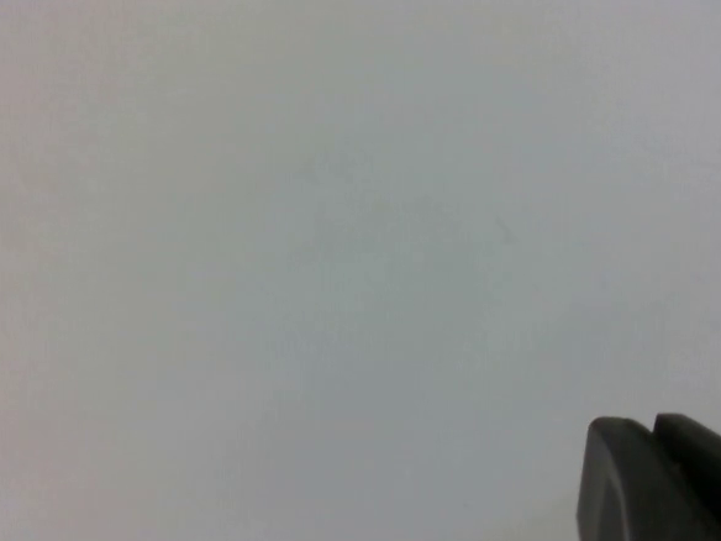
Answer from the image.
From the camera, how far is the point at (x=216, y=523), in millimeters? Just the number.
653

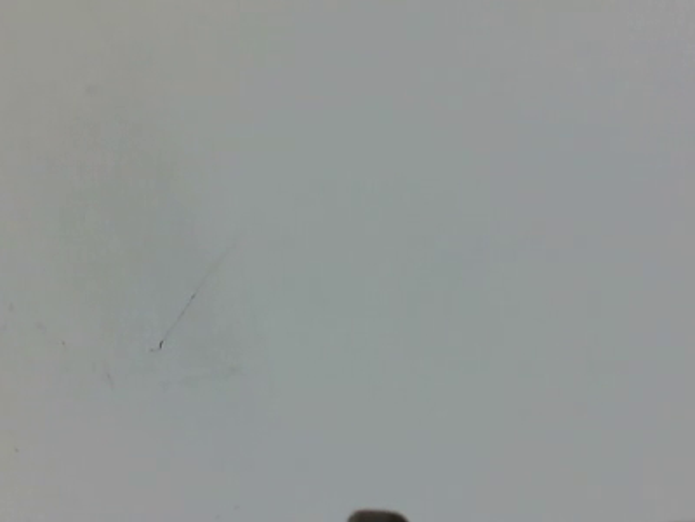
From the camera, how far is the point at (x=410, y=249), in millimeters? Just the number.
736

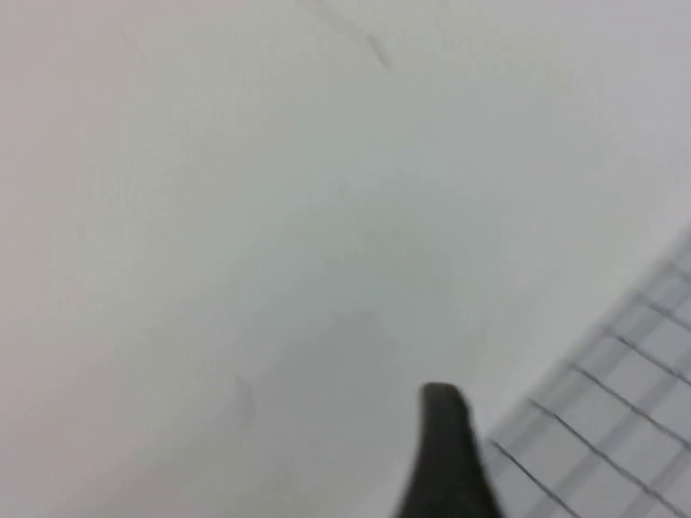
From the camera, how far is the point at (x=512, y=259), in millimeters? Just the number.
463

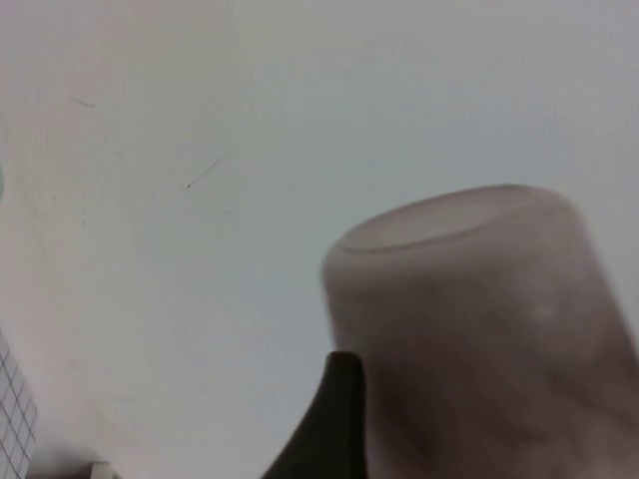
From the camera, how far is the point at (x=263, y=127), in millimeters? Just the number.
693

